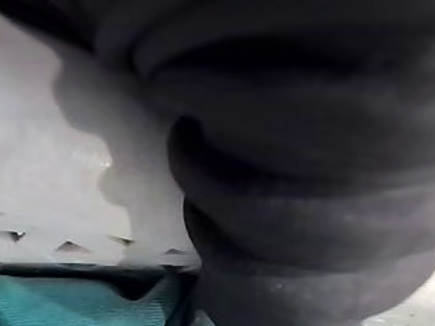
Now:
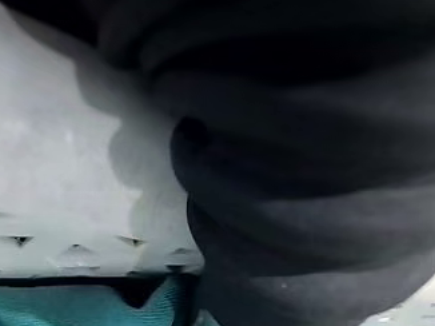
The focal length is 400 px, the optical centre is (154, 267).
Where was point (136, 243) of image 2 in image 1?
moved
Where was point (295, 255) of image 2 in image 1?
on the gripper
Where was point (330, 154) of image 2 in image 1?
on the gripper
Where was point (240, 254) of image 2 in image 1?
on the gripper
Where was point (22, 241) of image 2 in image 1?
moved
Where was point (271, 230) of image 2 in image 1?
on the gripper
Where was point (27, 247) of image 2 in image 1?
moved
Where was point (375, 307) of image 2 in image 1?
on the gripper
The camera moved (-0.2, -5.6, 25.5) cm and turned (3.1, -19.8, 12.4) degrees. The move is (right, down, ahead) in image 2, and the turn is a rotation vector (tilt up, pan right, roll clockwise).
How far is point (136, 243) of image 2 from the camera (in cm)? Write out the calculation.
Match in image 1: it moved, so can't triangulate
Depth ≈ 7.7 cm
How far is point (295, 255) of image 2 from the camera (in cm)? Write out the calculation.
Match in image 1: it moves with the camera, so can't triangulate
Depth ≈ 6.6 cm
